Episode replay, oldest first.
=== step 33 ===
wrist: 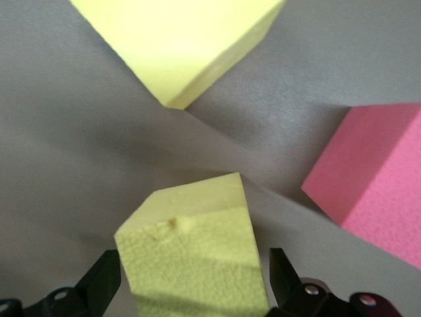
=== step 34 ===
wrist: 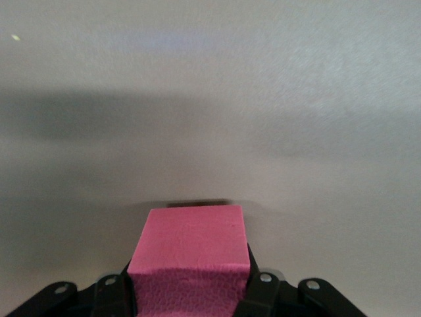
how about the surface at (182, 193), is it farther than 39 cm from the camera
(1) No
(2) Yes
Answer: (1)
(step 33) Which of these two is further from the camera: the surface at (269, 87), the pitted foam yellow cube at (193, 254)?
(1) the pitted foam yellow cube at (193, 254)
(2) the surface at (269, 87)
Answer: (2)
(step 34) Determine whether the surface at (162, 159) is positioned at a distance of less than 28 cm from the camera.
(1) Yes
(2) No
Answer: (1)
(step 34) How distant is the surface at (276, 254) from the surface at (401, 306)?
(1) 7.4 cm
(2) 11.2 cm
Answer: (2)
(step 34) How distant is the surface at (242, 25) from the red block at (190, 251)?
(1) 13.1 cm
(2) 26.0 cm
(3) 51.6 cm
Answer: (1)
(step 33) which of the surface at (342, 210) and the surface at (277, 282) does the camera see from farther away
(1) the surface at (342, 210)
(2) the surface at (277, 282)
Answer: (2)
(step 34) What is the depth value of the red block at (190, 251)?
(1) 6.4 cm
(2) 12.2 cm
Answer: (2)
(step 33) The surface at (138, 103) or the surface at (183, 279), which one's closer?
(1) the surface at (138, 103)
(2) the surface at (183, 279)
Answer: (2)
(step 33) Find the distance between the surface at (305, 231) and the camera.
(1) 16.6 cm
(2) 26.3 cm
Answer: (1)
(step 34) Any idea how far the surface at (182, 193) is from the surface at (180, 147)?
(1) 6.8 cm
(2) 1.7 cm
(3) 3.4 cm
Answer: (3)
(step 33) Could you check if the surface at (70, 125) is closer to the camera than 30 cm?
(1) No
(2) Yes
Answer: (2)
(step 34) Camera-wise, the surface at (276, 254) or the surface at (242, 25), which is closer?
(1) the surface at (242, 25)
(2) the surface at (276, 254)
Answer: (1)
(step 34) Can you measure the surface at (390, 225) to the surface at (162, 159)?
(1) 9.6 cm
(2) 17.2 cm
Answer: (2)
